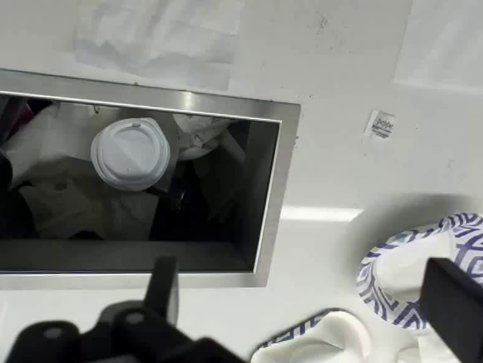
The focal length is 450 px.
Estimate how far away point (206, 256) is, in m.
0.485
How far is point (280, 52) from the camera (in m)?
0.394
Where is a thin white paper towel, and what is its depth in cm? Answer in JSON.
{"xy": [162, 39], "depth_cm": 36.5}
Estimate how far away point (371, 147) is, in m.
0.453
